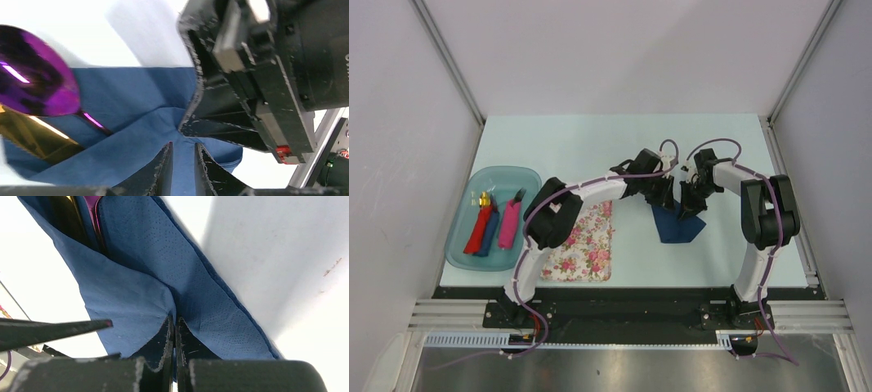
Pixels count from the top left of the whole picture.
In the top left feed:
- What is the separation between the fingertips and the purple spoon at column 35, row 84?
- About 0.088 m.
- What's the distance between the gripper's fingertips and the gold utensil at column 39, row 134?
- 0.082 m.
